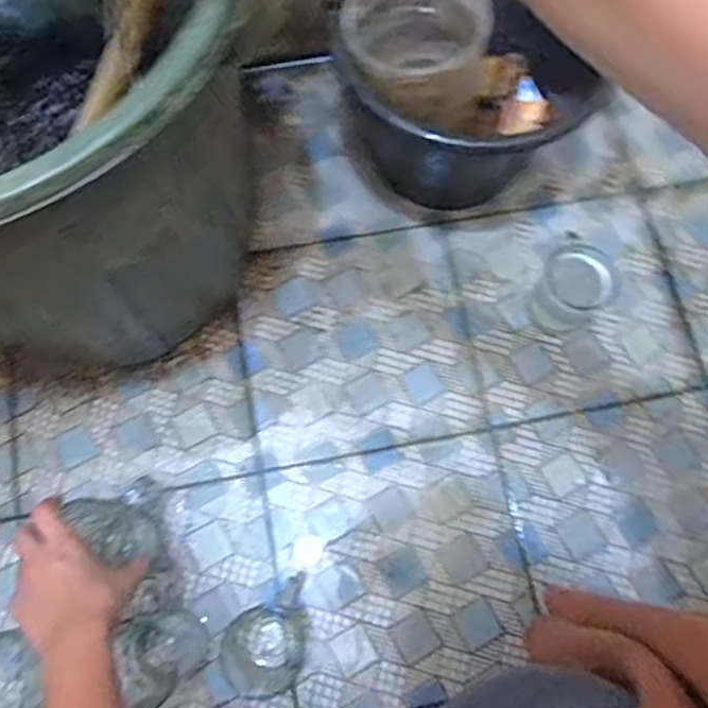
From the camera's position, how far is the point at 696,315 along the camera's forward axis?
733mm

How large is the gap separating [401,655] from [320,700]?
0.09m

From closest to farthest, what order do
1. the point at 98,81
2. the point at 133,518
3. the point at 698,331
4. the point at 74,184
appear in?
1. the point at 74,184
2. the point at 98,81
3. the point at 133,518
4. the point at 698,331

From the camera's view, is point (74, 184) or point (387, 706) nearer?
point (74, 184)

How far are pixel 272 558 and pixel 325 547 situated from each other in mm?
54

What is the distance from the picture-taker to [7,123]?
57.2 cm

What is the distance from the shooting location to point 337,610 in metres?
0.63

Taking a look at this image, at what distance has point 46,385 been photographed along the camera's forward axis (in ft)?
2.26

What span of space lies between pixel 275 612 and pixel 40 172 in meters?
0.46

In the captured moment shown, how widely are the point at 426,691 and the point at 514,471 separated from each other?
0.757 ft

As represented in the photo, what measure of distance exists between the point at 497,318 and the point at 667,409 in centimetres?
20.5

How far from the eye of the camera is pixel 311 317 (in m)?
0.72

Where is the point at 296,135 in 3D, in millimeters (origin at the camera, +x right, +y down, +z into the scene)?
(-69, -263, 779)

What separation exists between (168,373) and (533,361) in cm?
40.2

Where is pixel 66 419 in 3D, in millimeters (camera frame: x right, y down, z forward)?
(-305, 70, 686)

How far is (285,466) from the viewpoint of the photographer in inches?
26.47

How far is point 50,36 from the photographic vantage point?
0.58m

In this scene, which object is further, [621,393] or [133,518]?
[621,393]

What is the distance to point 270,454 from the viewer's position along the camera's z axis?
0.68 meters

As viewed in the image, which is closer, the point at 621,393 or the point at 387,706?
the point at 387,706

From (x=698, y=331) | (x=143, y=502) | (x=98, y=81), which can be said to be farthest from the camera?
(x=698, y=331)

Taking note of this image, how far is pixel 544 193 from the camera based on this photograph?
76.5cm

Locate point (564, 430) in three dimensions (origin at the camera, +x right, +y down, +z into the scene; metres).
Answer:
(0.224, 0.081, 0.684)
